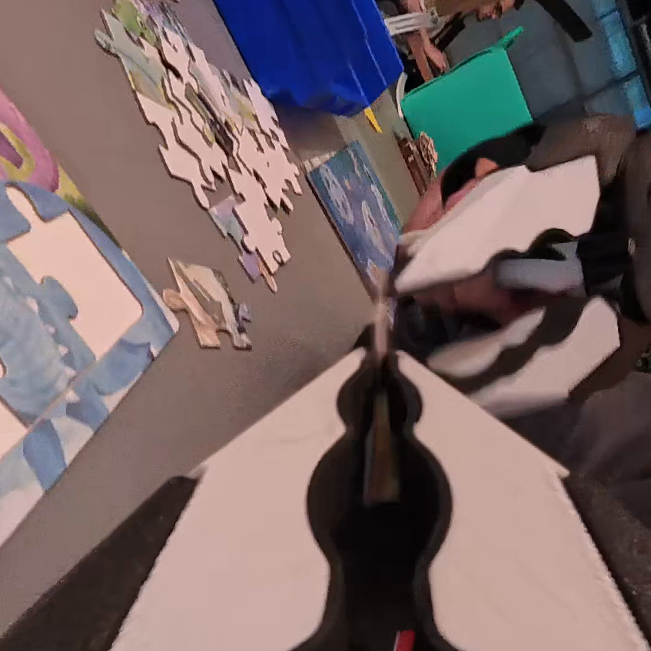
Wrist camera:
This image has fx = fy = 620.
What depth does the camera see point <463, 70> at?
Its depth is about 146.6cm.
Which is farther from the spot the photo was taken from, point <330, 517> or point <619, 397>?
My answer is point <619, 397>.
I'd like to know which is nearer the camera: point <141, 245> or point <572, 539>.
Looks like point <572, 539>.
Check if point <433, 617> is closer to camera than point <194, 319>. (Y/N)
Y.
